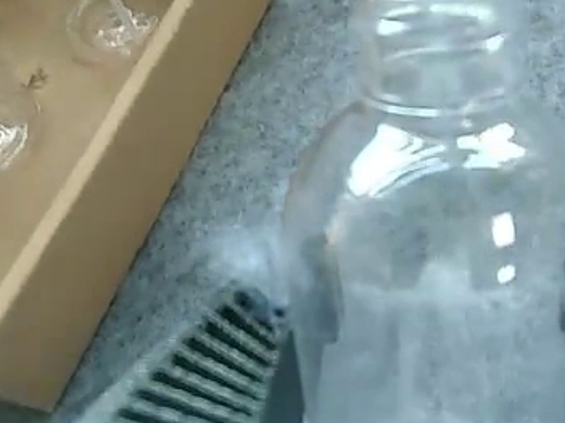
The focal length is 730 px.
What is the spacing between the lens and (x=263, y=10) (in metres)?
0.24

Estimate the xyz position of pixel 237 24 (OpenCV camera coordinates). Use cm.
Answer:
(-1.5, -5.9, 23.1)

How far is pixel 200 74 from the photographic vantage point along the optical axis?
22.0cm

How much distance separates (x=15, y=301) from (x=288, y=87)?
103 millimetres

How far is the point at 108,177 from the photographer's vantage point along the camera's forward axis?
194 millimetres

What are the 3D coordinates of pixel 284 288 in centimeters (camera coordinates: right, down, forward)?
(0.0, 1.3, 12.4)

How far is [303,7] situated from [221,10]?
3.9 cm

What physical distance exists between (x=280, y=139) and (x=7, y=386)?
98mm

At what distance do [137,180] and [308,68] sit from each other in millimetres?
67

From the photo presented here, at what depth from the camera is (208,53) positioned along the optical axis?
219 mm

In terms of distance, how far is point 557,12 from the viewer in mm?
219

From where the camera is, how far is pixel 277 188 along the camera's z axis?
0.720 feet

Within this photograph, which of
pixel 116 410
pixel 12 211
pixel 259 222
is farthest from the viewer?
pixel 12 211

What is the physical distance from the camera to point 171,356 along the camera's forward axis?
4.09 inches

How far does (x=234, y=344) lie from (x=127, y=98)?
10.3cm

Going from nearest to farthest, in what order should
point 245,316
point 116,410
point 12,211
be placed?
point 116,410, point 245,316, point 12,211

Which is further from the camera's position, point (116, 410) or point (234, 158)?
point (234, 158)

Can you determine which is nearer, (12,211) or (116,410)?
(116,410)

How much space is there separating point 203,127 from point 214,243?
0.128ft

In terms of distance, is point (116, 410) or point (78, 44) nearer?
point (116, 410)

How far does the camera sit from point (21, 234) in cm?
23.3

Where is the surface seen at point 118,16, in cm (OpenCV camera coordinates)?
(-5.8, -6.9, 26.2)

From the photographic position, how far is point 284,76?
23.6cm
